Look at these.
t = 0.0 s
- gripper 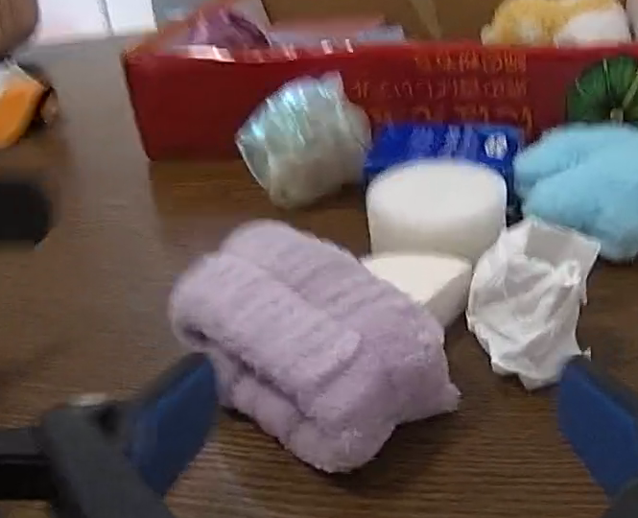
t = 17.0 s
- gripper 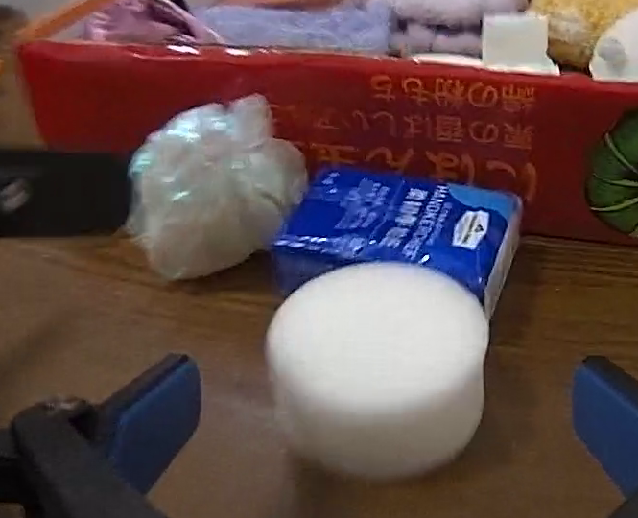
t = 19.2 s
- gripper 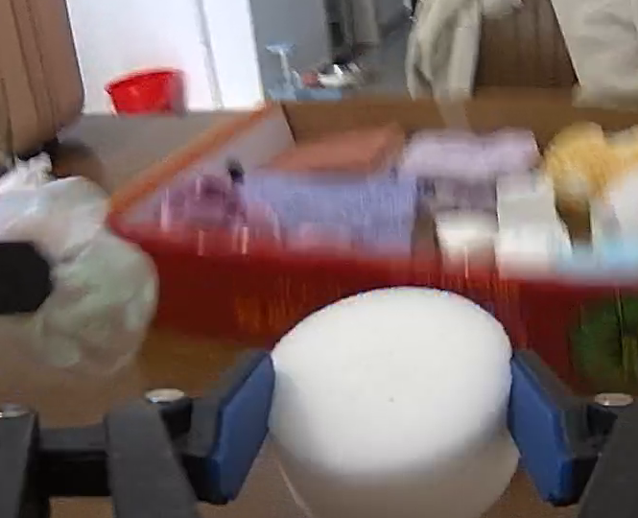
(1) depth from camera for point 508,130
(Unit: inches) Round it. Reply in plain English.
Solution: The camera is 19 inches from point 508,130.
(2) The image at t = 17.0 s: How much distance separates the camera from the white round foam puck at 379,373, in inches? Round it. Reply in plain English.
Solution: Roughly 7 inches from the viewpoint.
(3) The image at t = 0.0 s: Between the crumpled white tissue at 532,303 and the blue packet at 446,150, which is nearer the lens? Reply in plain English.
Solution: The crumpled white tissue is nearer the lens.
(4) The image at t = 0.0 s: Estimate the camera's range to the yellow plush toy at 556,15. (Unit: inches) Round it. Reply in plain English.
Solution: Roughly 19 inches from the viewpoint.
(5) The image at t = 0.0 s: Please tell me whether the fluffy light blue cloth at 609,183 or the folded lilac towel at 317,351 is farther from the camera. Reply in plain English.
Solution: The fluffy light blue cloth is the more distant one.
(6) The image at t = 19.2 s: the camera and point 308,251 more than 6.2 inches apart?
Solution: yes
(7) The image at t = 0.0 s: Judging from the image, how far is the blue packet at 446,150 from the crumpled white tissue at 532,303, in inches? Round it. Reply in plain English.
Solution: My estimate is 5 inches.
